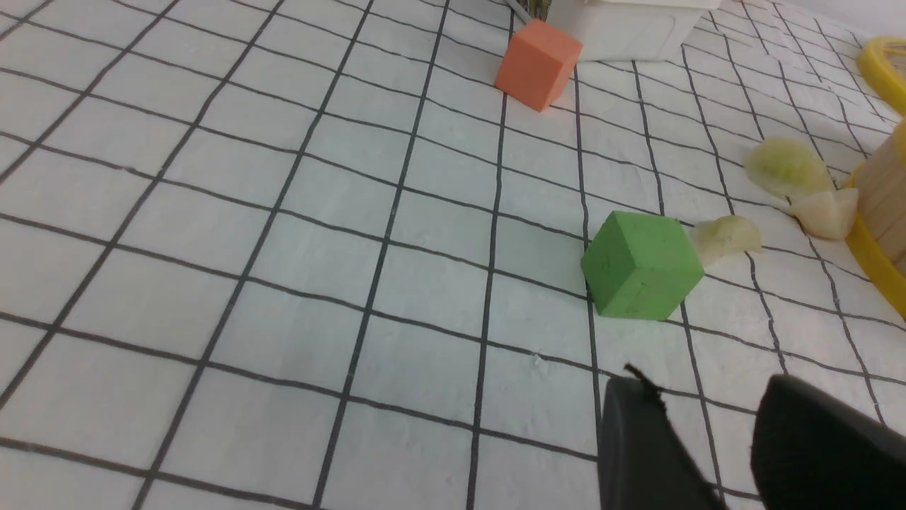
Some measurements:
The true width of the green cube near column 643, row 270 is 5.6 centimeters.
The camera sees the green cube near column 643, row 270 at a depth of 26.8 centimeters.
